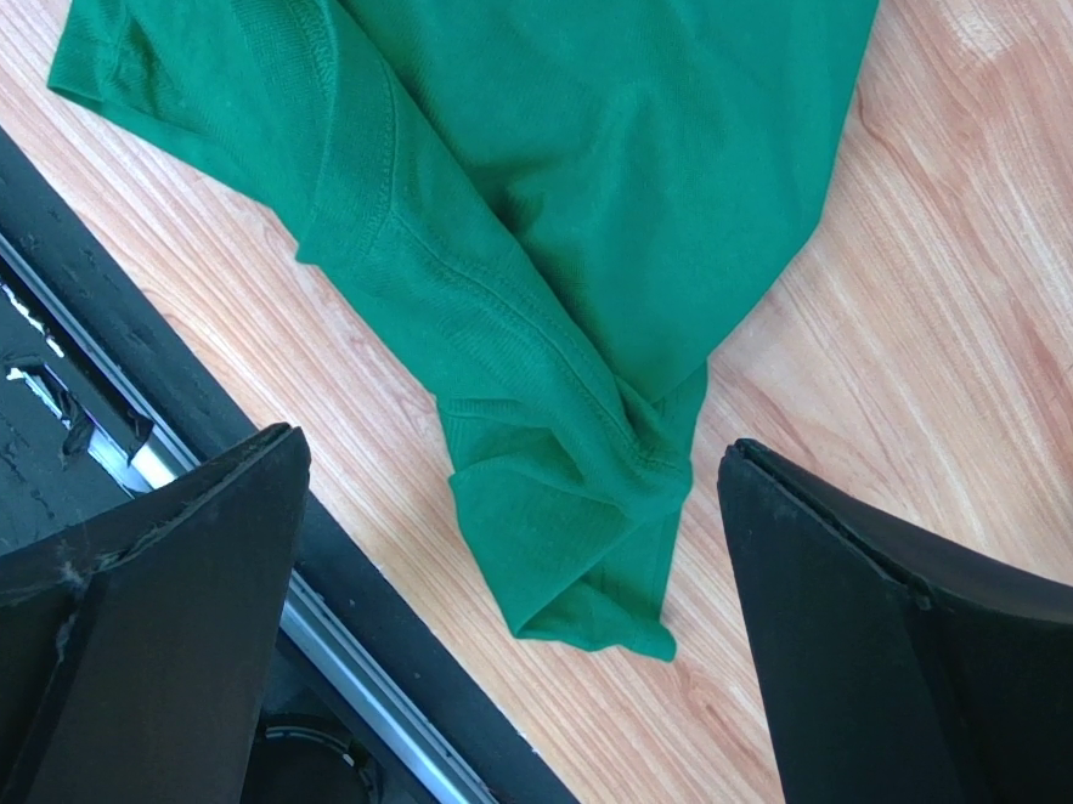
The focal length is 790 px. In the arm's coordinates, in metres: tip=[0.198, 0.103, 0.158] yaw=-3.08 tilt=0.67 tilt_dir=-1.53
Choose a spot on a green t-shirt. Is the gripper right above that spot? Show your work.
Green t-shirt: at (523, 109)
Going straight down, the gripper lands at: (513, 357)
Offset right in the image ≈ 0.004 m
Offset up in the image ≈ 0.075 m
Image right, in the arm's axes = (cos(yaw), sin(yaw)) = (cos(-3.08), sin(-3.08)) = (-0.998, -0.062)
Image up, in the arm's axes = (-sin(yaw), cos(yaw)) = (0.062, -0.998)
Move = offset right × image right + offset up × image up = 0.004 × (-0.998, -0.062) + 0.075 × (0.062, -0.998) = (0.001, -0.075) m
Goal = tip + move = (0.198, 0.103) + (0.001, -0.075) = (0.199, 0.028) m
Distance to move = √(0.001² + (-0.075)²) = 0.075 m
Lined up (within 0.02 m)? 0.075 ≥ 0.02, so no
